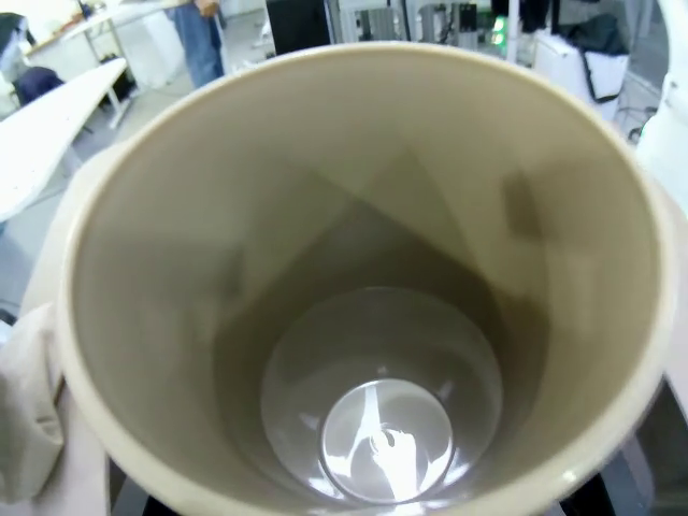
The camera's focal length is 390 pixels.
### What is the distance between the camera and pixel (102,141)? No need to be exact.
roughly 2.4 m

### What is the distance between the camera and pixel (19,410)? No need to be exact.
roughly 0.2 m

### What is the distance between the camera and pixel (574,40)? No need to be exact.
roughly 1.4 m

### What is the distance between the camera and pixel (163,36)? No need to be exact.
roughly 2.7 m

### What is the distance between the camera and pixel (73,405)? No need to be exact.
roughly 0.2 m

### What is the distance between the camera and pixel (96,446)? No need to be exact.
roughly 0.2 m

